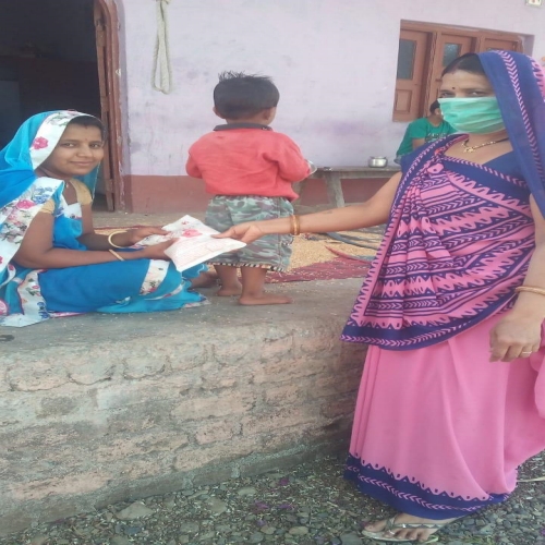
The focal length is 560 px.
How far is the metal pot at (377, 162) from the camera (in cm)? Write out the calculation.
Opposite edges: (368, 162), (388, 162)
Actual span ≈ 23.9 cm
Span in pixels = 388 − 368 = 20 px
Distance = focal length × actual span ÷ span in pixels = 560 × 23.9 ÷ 20 = 669.2 cm
